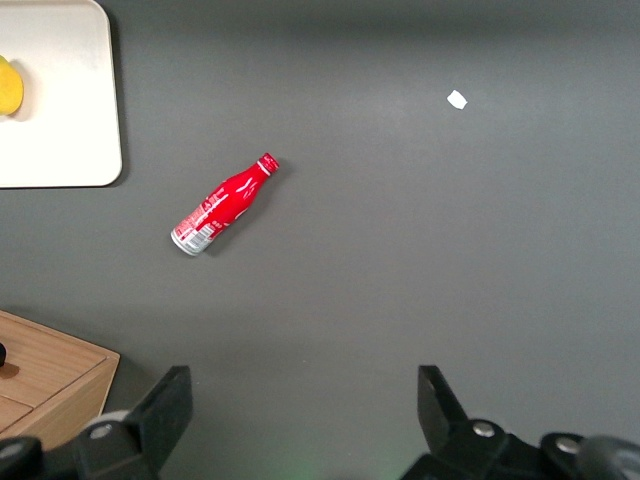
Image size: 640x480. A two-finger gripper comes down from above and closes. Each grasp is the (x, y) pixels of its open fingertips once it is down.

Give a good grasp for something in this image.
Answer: [[212, 184], [247, 219]]

